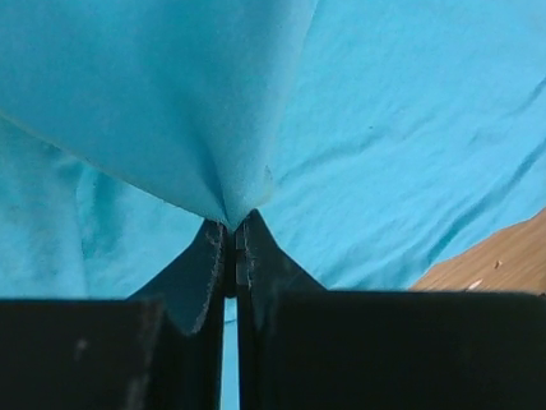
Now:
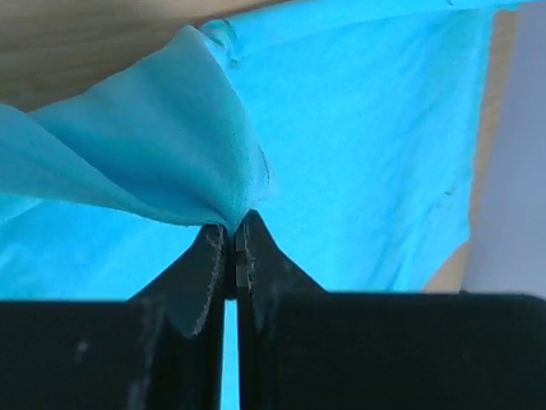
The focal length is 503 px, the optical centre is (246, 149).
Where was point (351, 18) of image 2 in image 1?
out of view
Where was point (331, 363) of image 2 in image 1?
on the gripper
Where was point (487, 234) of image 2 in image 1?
out of view
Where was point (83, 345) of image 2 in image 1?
on the gripper
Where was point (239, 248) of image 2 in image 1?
on the gripper
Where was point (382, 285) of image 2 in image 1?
out of view
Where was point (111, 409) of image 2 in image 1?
on the gripper
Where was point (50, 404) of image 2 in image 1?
on the gripper
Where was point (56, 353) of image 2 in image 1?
on the gripper
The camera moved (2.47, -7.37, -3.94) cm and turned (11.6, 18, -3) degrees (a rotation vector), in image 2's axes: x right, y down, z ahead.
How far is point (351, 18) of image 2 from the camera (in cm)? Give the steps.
Match in image 1: out of view, so can't triangulate
Depth by eye ≈ 33.0 cm
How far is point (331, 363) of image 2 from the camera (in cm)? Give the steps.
Match in image 1: it moves with the camera, so can't triangulate
Depth by eye ≈ 3.1 cm
